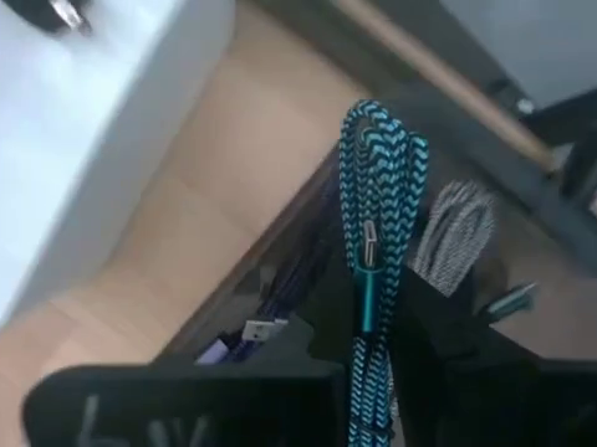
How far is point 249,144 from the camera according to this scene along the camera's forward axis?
219mm

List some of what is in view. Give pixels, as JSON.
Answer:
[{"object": "teal braided cable", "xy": [372, 224]}]

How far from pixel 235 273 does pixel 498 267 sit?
144mm

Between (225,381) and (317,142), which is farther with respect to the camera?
(317,142)

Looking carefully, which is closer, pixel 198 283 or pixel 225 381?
pixel 225 381

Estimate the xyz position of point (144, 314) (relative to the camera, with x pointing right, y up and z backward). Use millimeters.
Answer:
(-84, -50, -225)

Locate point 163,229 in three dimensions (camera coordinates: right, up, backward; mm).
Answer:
(-72, -3, -221)

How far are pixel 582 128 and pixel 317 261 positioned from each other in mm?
150

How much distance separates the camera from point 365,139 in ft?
0.30

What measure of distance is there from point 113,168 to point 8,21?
117 mm

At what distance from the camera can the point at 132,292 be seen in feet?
0.73

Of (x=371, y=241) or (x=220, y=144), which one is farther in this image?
(x=220, y=144)

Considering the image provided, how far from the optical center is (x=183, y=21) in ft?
0.51

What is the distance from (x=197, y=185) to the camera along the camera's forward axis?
0.722 feet

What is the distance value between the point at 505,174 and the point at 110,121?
0.17 meters

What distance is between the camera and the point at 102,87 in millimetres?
220

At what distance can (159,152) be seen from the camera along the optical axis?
0.21 metres

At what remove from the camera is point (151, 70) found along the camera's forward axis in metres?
0.15
